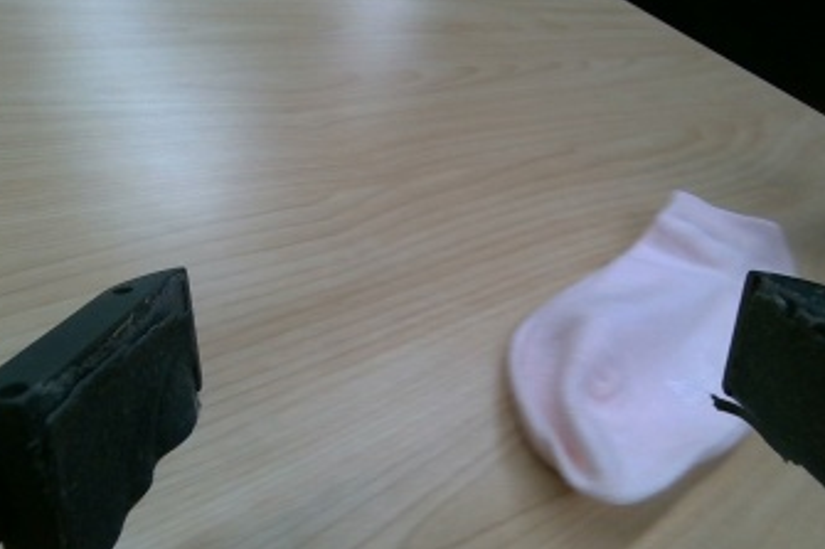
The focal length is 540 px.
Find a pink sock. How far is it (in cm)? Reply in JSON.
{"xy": [621, 345], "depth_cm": 19.6}
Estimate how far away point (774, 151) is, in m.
0.384
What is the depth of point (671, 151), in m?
0.338
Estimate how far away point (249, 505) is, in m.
0.130
